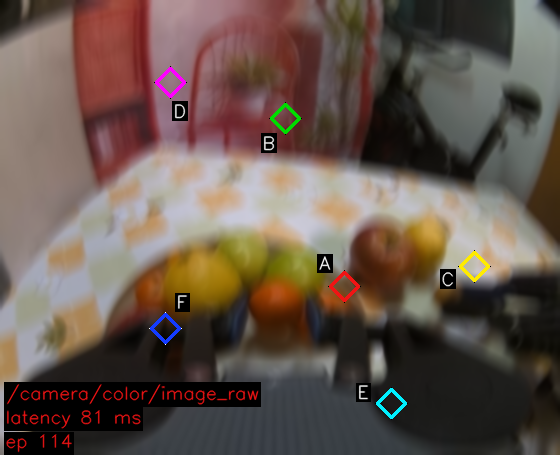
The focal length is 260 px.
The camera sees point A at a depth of eight inches.
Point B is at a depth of thirty-six inches.
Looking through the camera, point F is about four inches away.
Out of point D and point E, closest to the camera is point E.
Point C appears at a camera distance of ten inches.
